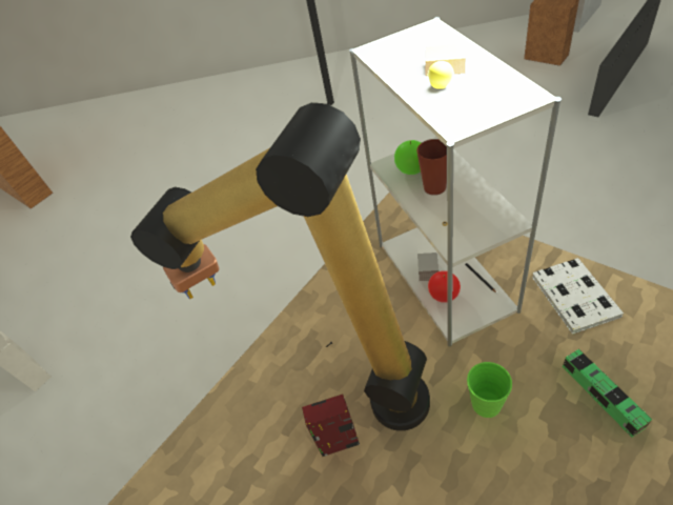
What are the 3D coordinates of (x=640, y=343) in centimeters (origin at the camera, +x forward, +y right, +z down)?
(111.7, 67.4, 20.1)

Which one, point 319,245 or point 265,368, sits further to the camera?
point 265,368

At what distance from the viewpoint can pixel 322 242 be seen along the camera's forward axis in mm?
706

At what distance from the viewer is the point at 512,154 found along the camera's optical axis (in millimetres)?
2759

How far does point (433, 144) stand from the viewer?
41.98 inches

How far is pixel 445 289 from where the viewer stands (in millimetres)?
1207

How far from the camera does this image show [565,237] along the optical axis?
2328mm

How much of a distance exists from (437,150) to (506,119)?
0.30 meters

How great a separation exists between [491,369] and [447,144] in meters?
0.52

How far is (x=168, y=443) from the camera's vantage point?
1147mm

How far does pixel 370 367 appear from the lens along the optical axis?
1.19 meters

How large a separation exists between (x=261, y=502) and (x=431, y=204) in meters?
0.71

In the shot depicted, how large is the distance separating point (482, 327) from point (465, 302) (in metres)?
0.08

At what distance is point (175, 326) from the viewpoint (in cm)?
236.4

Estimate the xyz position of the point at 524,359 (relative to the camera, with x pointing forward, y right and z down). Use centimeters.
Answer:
(113.8, 42.3, 24.1)

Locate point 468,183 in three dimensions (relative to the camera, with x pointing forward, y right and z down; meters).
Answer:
(1.108, 0.290, -0.151)

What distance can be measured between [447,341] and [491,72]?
61.8 cm

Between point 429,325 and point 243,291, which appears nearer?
point 429,325

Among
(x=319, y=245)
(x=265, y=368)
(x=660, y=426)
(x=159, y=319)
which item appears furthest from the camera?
(x=159, y=319)

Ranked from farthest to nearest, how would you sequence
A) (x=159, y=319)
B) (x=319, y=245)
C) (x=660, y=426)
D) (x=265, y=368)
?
1. (x=159, y=319)
2. (x=265, y=368)
3. (x=660, y=426)
4. (x=319, y=245)

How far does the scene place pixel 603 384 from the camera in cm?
102.7

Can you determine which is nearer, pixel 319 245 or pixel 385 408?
pixel 319 245

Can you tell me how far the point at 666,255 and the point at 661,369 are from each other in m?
1.34
